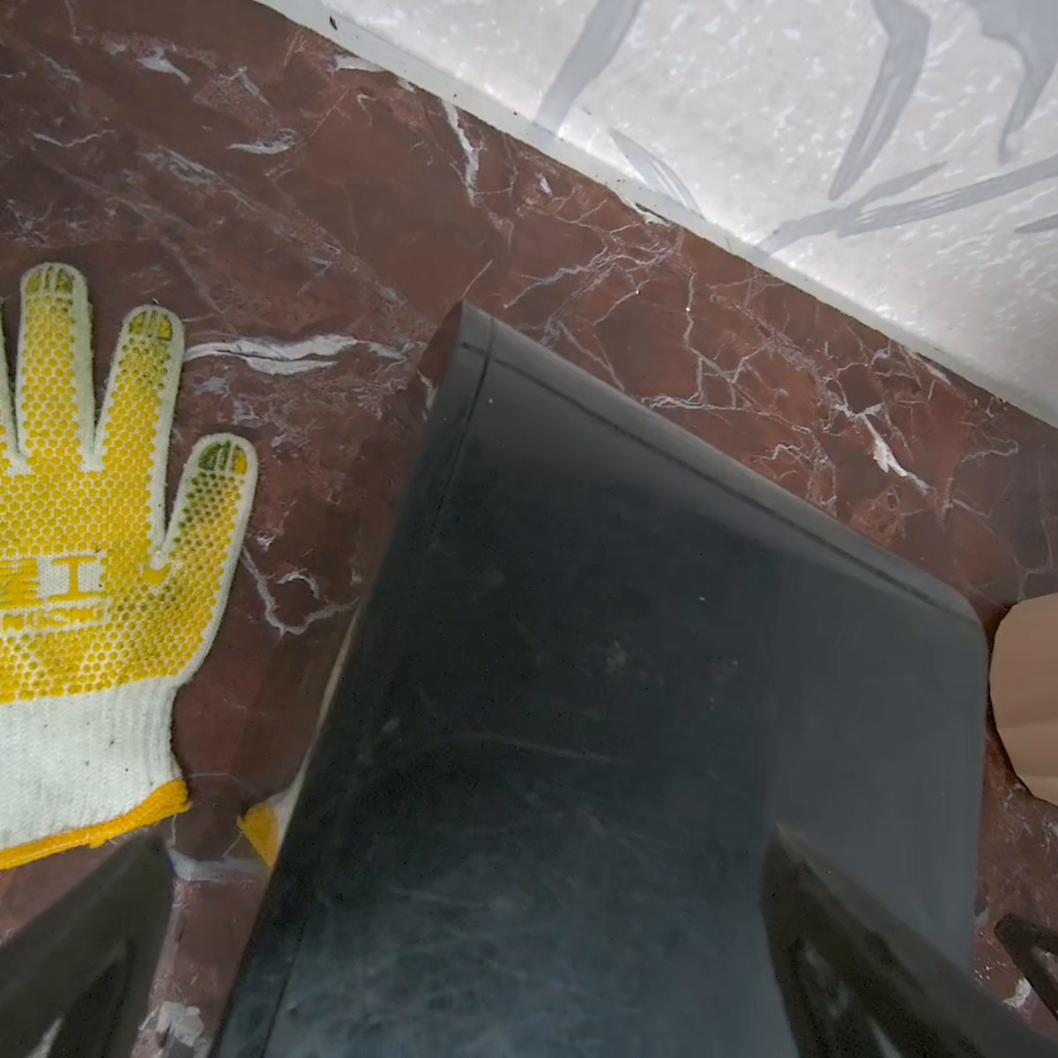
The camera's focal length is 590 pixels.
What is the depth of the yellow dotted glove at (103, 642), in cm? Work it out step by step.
True size ≈ 20.5 cm
Edge pixels: (19, 333), (153, 824)
Apparent size = √((153 - 19)² + (824 - 333)²) = 509 px
Depth = focal length · true size / apparent size = 590 · 20.5 / 509 = 23.8 cm
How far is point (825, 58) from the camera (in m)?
0.348
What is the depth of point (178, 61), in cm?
31.2
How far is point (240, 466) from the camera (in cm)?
28.3
